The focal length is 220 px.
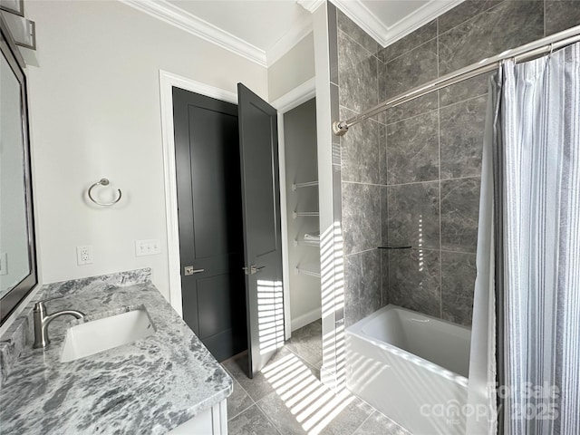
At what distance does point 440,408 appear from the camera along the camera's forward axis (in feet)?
3.83

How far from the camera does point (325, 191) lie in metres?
1.56

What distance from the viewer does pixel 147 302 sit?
1.16m

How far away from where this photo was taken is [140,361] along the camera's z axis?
68 cm

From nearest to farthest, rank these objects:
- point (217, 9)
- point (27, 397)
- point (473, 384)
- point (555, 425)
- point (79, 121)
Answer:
point (27, 397) → point (555, 425) → point (473, 384) → point (79, 121) → point (217, 9)

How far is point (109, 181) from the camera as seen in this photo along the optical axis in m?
1.39

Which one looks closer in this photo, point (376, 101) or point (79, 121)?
point (79, 121)

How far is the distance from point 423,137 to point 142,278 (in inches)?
92.4

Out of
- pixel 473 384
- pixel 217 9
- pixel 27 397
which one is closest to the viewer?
pixel 27 397

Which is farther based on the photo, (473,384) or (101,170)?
(101,170)

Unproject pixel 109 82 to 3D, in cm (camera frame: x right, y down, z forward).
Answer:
(-115, -85, 141)

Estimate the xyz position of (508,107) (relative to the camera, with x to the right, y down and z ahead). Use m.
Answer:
(0.84, -0.42, 0.86)

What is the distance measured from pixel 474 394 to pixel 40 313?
1.84 m

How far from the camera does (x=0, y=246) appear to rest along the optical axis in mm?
762

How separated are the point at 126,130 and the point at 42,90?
395 millimetres

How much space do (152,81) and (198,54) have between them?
0.45 m

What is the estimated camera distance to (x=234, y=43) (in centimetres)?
191

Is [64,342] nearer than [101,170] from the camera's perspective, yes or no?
Yes

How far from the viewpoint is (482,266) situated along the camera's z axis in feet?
3.15

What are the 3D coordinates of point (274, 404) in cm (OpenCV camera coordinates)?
(-11, 125, 149)

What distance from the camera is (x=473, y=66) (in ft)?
3.14

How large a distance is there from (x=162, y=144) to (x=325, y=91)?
1.21 metres

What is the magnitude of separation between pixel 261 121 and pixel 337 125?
70 cm
